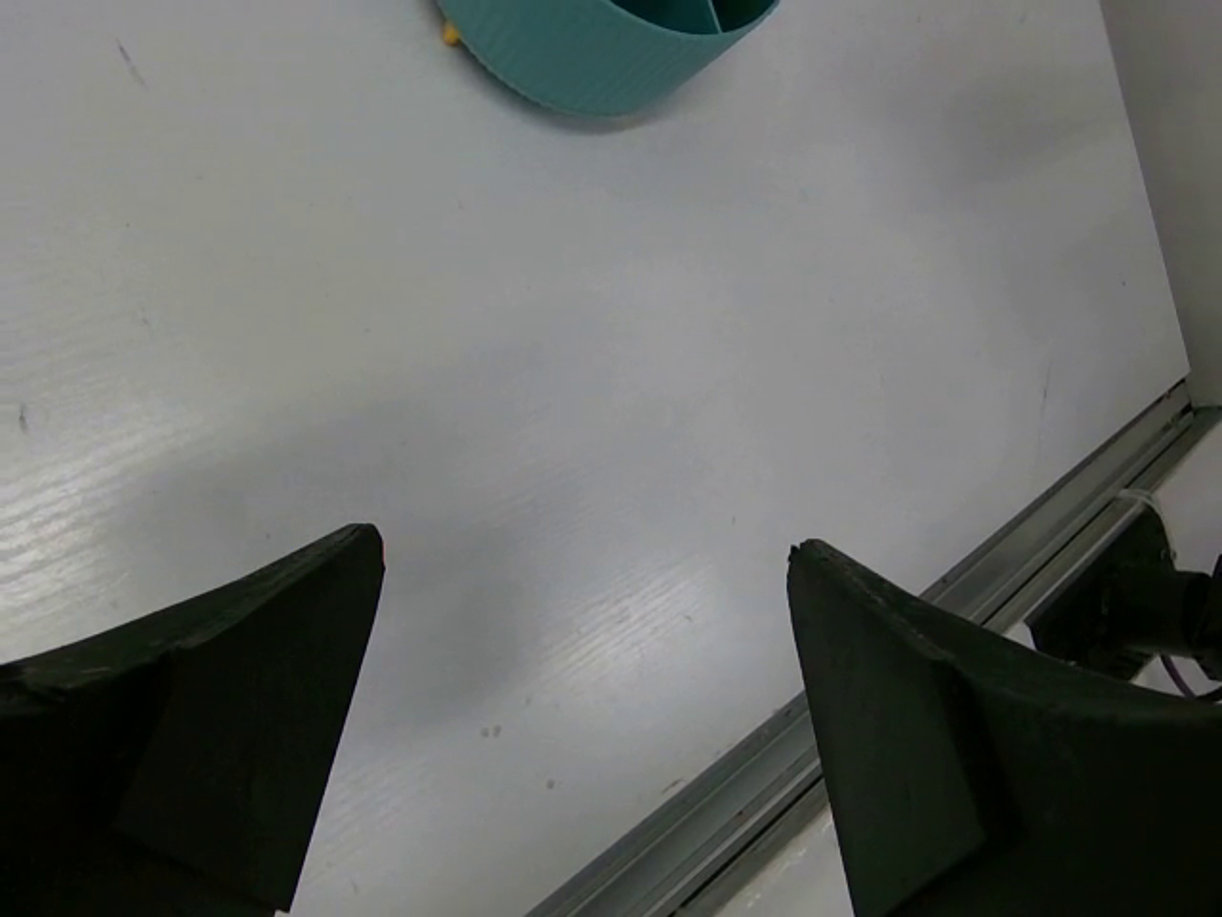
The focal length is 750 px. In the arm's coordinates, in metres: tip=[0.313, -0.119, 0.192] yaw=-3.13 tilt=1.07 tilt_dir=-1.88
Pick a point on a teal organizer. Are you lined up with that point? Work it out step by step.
Teal organizer: pixel (596, 58)
Where the gripper would land if lowered straight down: (372, 544)
Gap right in the picture ≈ 0.062 m
Gap up in the picture ≈ 0.192 m
Picture right, in the arm's axes = (cos(yaw), sin(yaw)) = (cos(-3.13), sin(-3.13)) = (-1.000, -0.012)
Picture up, in the arm's axes = (-sin(yaw), cos(yaw)) = (0.012, -1.000)
Move = gap right · picture right + gap up · picture up = 0.062 · (-1.000, -0.012) + 0.192 · (0.012, -1.000) = (-0.060, -0.193) m
Goal = tip + move = (0.313, -0.119) + (-0.060, -0.193) = (0.253, -0.312) m
Length of the move = √((-0.060)² + (-0.193)²) = 0.202 m
Lined up (within 0.02 m)? 0.202 ≥ 0.02, so no
